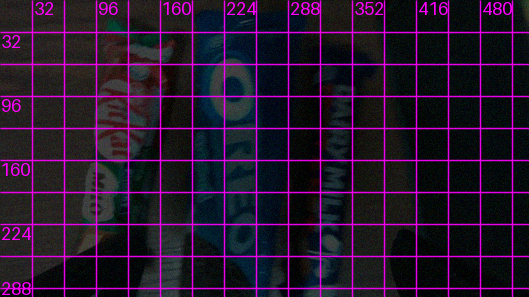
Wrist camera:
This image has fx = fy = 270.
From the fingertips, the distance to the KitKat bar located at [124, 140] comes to 8.6 cm.
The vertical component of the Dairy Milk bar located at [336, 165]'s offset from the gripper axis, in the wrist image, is 0.8 cm up.
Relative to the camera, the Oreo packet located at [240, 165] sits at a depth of 11.9 cm.
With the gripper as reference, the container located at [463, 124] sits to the right.
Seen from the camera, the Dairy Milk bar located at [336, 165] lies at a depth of 13.0 cm.
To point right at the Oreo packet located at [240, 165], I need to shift 1.1 cm left and 1.3 cm up.
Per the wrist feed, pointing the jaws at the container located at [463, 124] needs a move up.
